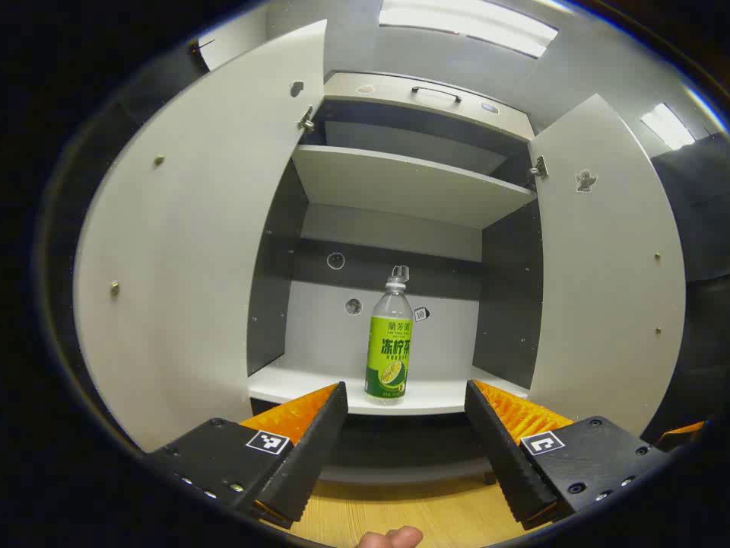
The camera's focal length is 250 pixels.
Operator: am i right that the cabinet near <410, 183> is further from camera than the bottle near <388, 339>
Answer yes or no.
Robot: yes
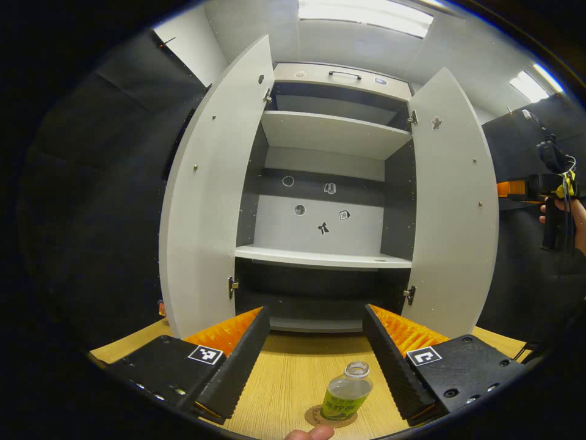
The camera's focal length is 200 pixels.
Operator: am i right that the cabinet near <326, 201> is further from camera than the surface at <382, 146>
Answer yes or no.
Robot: yes
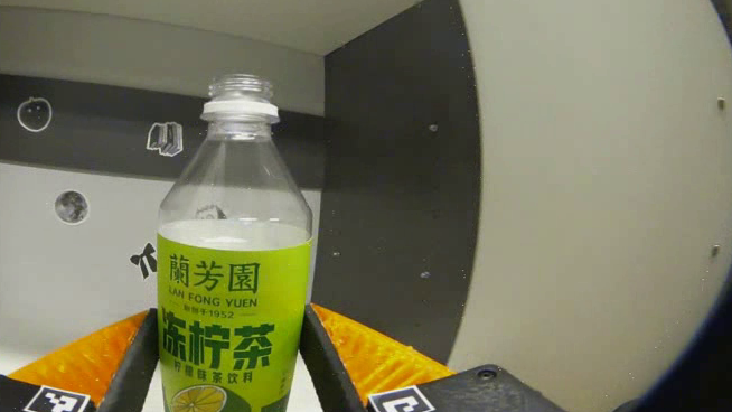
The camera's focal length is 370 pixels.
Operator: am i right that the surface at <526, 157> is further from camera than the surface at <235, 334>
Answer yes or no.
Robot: yes
